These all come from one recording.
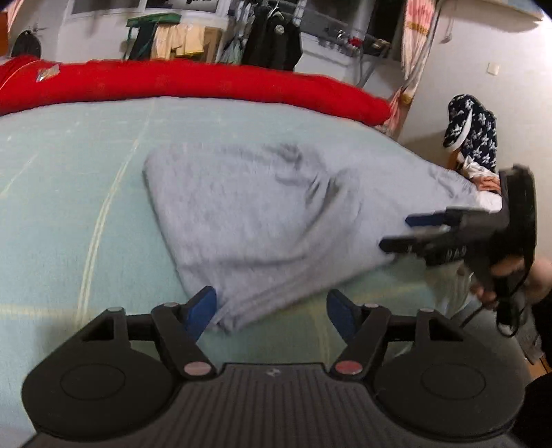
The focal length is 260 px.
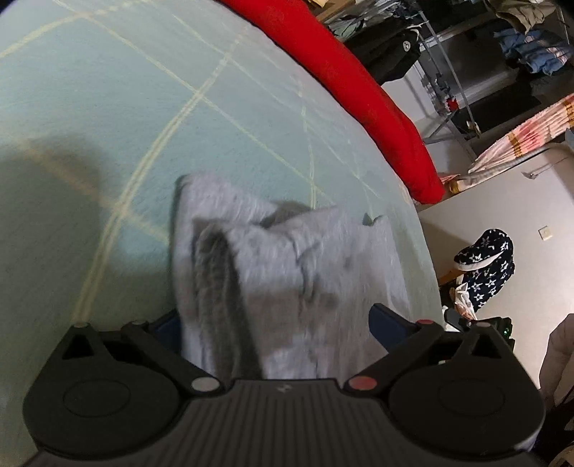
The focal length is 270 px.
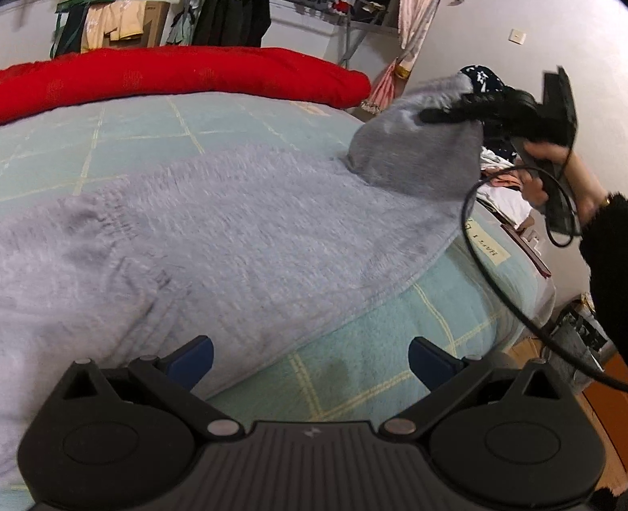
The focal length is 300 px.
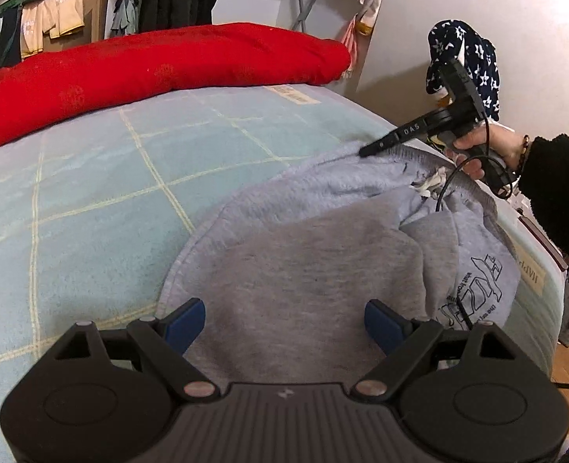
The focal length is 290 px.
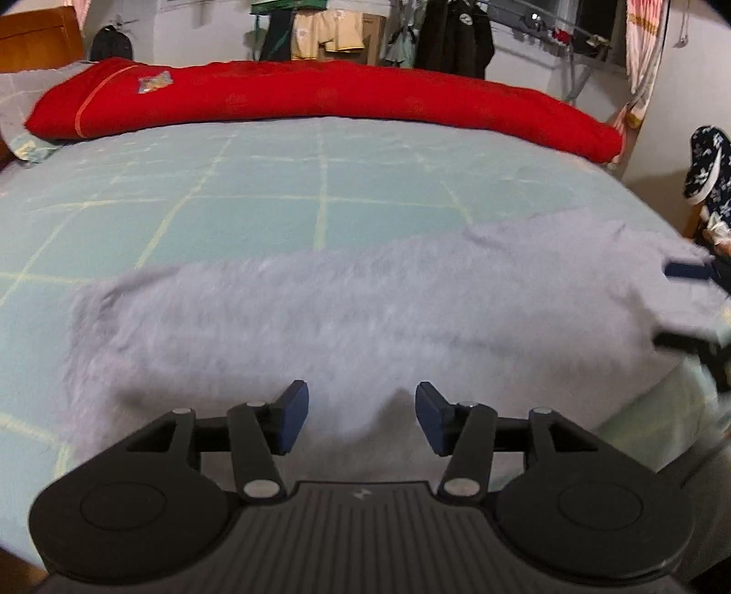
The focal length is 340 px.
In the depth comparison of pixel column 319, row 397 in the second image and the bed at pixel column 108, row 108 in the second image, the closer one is pixel column 319, row 397 in the second image.
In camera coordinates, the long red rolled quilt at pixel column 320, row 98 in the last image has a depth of 0.62 m.
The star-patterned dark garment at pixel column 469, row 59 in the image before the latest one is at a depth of 0.85 m.
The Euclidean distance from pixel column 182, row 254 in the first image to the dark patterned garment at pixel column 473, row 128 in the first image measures 1.57 m.
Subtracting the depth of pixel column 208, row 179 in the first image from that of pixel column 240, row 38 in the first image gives 1.52 m.
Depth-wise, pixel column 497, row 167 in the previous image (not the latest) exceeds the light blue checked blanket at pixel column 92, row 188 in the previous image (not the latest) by 0.05 m.
